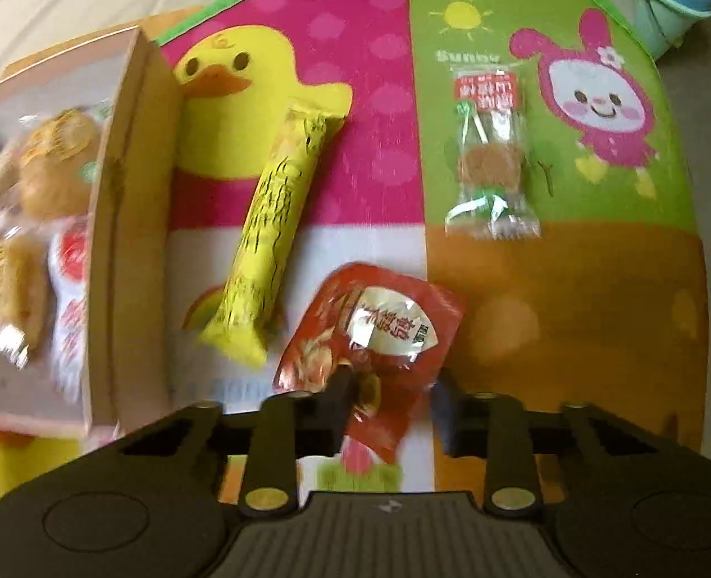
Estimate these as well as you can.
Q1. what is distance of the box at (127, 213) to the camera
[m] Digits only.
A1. 0.165

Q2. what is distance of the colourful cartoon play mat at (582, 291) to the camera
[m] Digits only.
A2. 0.181

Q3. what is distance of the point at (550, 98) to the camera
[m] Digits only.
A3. 0.201

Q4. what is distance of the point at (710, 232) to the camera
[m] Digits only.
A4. 0.681

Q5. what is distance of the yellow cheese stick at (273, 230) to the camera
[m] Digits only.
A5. 0.184

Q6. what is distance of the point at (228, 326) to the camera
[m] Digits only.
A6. 0.180

